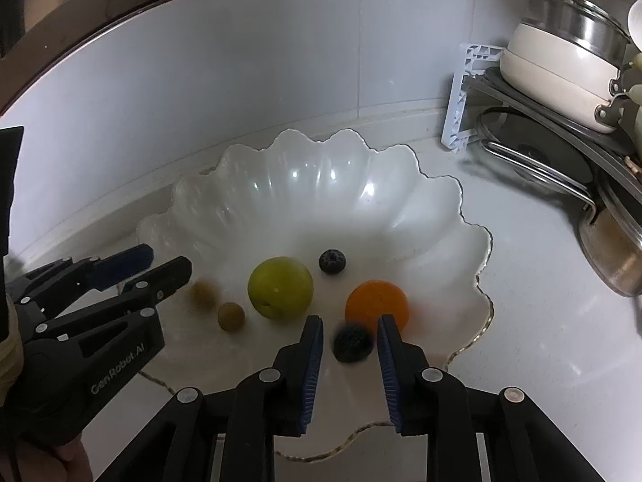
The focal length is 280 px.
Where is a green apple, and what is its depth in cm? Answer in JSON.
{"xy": [279, 284], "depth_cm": 18.2}
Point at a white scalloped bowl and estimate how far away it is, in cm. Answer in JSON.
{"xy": [301, 197], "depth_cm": 27.9}
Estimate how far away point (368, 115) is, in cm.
34.7
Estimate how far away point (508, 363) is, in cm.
18.8
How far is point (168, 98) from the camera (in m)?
0.216
